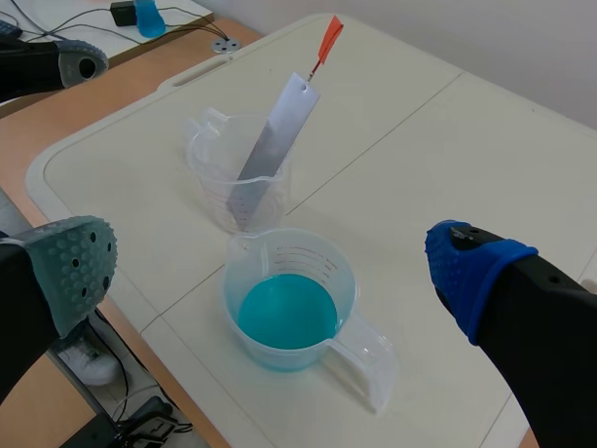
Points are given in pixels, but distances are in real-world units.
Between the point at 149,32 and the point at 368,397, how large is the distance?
1041 millimetres

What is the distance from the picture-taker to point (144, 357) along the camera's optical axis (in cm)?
31.6

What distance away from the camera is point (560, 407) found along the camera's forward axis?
68 millimetres

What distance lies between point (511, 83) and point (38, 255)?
74.9 cm

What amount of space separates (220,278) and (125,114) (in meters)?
0.28

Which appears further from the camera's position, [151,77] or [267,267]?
[151,77]

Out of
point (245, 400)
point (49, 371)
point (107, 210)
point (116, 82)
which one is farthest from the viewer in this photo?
point (116, 82)

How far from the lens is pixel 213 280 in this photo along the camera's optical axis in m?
0.36

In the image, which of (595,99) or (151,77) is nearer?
(595,99)

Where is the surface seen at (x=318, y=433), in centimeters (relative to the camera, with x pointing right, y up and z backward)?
(1.5, -15.8, -28.3)

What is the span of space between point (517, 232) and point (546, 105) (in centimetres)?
36.6

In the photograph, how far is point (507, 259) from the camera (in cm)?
8.2

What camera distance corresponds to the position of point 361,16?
0.78 metres

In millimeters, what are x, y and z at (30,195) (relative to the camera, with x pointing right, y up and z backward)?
(-292, 31, -417)

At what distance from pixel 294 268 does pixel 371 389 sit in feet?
0.36

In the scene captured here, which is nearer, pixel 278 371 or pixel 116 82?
pixel 278 371

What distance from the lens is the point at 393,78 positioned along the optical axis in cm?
54.5

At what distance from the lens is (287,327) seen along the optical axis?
0.32 m

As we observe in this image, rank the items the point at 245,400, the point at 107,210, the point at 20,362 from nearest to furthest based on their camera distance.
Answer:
the point at 20,362 → the point at 245,400 → the point at 107,210

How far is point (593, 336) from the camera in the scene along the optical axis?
0.200 ft

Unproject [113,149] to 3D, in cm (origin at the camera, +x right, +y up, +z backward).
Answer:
(-22.0, 8.9, -45.5)

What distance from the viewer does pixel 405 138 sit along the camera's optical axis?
47.2cm

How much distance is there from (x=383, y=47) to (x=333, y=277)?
451 mm
